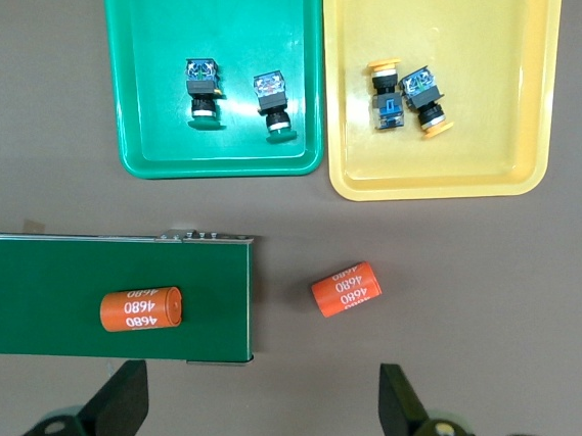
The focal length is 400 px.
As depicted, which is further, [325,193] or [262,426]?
[262,426]

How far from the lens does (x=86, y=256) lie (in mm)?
470

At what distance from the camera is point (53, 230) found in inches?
21.12

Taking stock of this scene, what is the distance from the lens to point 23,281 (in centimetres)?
47.7

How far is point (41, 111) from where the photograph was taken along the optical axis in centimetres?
51.2

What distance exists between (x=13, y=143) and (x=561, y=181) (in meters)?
0.714

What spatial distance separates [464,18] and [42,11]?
515 millimetres

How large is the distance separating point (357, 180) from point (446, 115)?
13.6 cm

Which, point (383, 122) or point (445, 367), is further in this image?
point (445, 367)

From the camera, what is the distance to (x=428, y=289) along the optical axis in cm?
53.5

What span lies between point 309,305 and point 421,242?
174 mm

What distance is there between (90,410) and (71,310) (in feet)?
1.402

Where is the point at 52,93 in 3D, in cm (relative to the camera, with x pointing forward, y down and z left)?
(50.8, -16.0, 30.5)

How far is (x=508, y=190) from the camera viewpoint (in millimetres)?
485

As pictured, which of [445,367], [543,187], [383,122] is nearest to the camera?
[383,122]

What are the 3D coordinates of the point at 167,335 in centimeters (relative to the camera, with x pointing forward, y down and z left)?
(48.3, 14.5, 15.2)

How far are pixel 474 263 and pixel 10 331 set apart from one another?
60.2cm

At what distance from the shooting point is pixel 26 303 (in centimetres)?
48.1

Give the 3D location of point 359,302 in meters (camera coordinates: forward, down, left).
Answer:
(0.505, 0.109, -0.088)

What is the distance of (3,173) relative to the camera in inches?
20.71

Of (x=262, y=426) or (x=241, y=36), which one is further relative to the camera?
(x=262, y=426)

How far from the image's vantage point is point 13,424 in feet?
1.922

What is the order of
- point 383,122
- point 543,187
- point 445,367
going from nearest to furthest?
point 383,122 → point 543,187 → point 445,367
